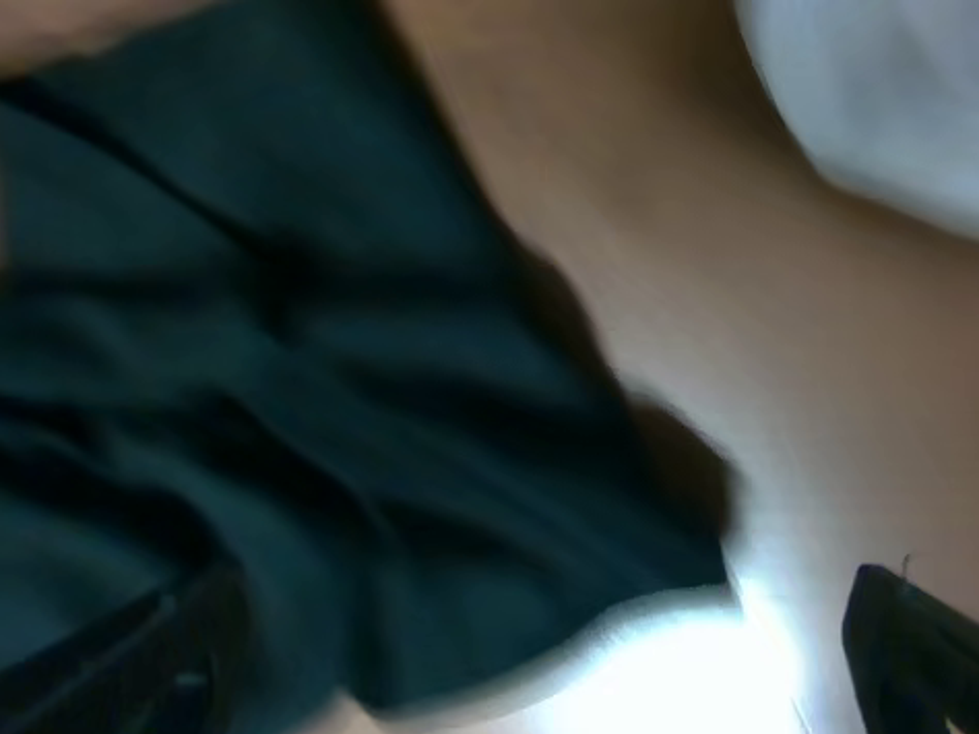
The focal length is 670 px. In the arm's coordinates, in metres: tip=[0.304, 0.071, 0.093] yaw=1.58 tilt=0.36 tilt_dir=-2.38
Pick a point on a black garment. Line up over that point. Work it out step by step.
Black garment: at (257, 381)
Going straight down, the gripper lands at: (641, 430)
Error right in the image ≈ -0.125 m
Error up in the image ≈ 0.009 m
Image right, in the arm's axes = (cos(yaw), sin(yaw)) = (cos(1.58), sin(1.58)) = (-0.009, 1.000)
Image up, in the arm's axes = (-sin(yaw), cos(yaw)) = (-1.000, -0.009)
Move = error right * image right + error up * image up = -0.125 * (-0.009, 1.000) + 0.009 * (-1.000, -0.009) = (-0.008, -0.125) m
Goal = tip + move = (0.304, 0.071) + (-0.008, -0.125) = (0.296, -0.054) m
Distance to move = sqrt((-0.008)^2 + (-0.125)^2) = 0.125 m
Already lined up (within 0.02 m)? 0.125 >= 0.02, so no
